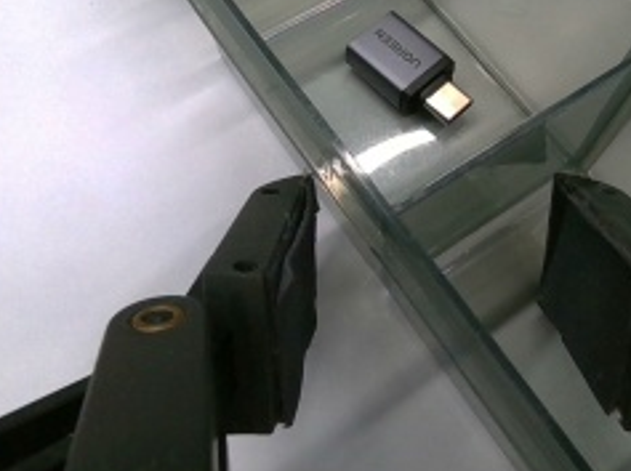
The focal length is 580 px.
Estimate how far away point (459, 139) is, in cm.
12.0
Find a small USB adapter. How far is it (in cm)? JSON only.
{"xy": [395, 57], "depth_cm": 11.8}
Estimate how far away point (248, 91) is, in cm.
12.4
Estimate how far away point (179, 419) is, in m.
0.046
